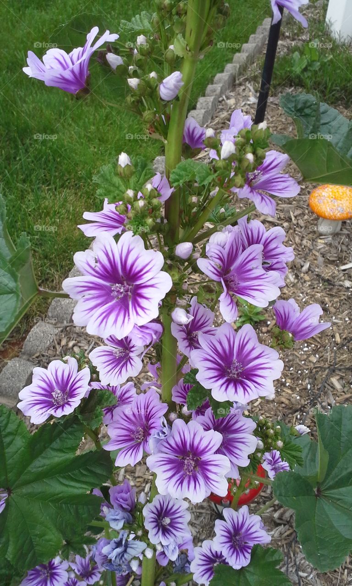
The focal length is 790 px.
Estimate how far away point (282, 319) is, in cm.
95.5
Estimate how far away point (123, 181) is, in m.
0.81
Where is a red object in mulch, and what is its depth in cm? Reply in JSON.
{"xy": [243, 496], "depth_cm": 122.8}
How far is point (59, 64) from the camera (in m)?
0.82
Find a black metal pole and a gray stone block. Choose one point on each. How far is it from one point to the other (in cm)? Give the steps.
Black metal pole: at (268, 70), depth: about 168.2 cm
Gray stone block: at (39, 339), depth: about 147.5 cm
Gap across the image: about 72.4 cm
Depth gap = 168.2 - 147.5 = 20.7 cm
Straight-line distance = sqrt(gap across the image^2 + depth gap^2) = sqrt(72.4^2 + 20.7^2) = 75.3 cm
